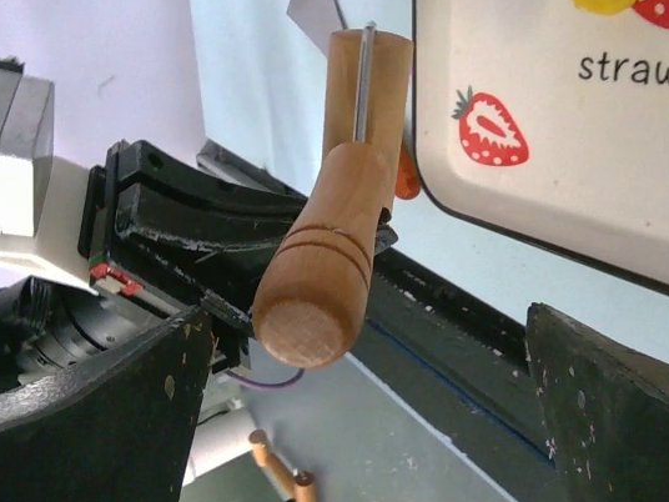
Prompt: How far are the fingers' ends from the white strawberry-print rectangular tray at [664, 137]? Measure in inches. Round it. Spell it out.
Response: eight inches

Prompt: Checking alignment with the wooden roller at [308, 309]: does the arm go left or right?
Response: left

